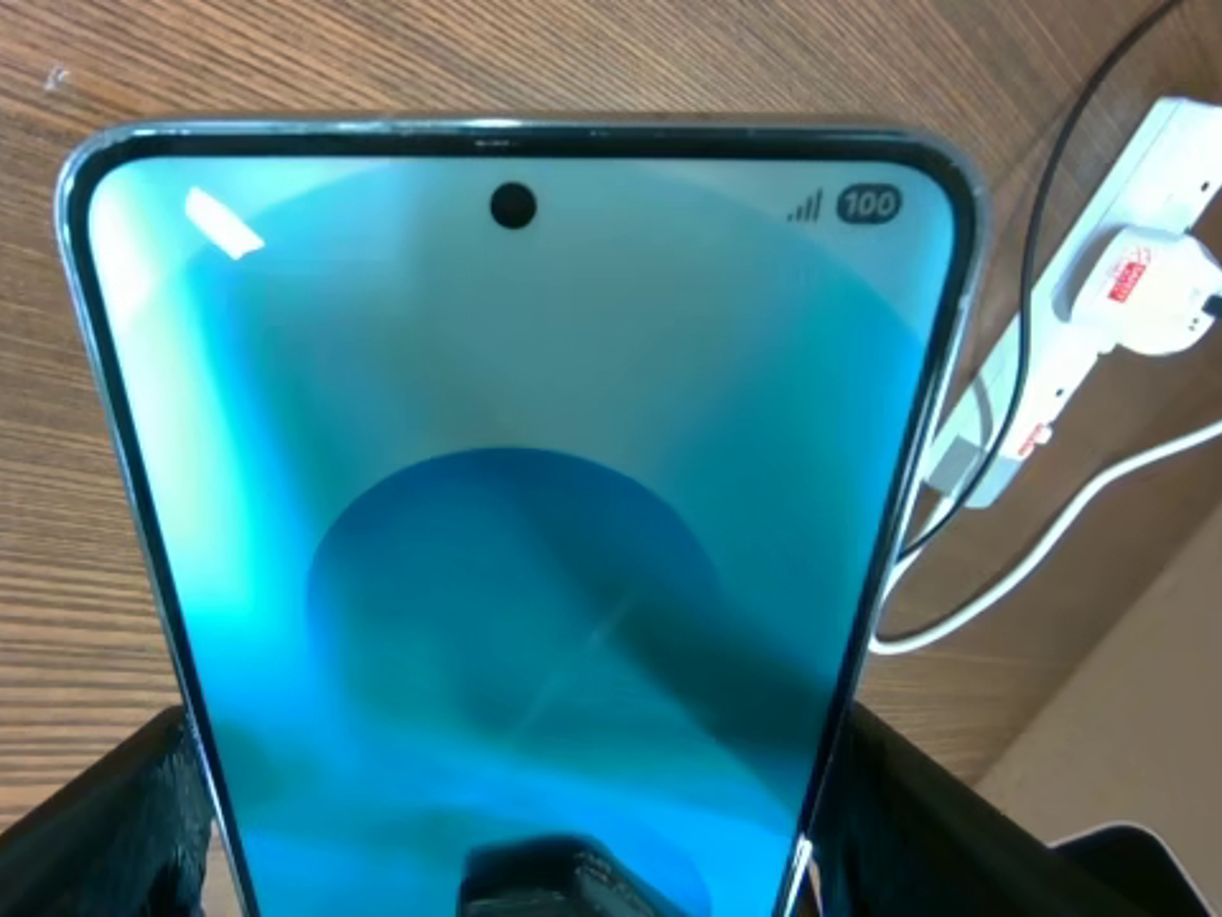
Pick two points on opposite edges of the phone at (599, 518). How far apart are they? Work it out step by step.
Physical span: about 7.1 cm
Opposite edges: (136, 518), (902, 518)
Span in the image = 902 - 136 = 766 px
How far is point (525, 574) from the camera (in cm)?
8.0
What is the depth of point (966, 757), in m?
0.701
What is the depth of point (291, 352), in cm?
7.0
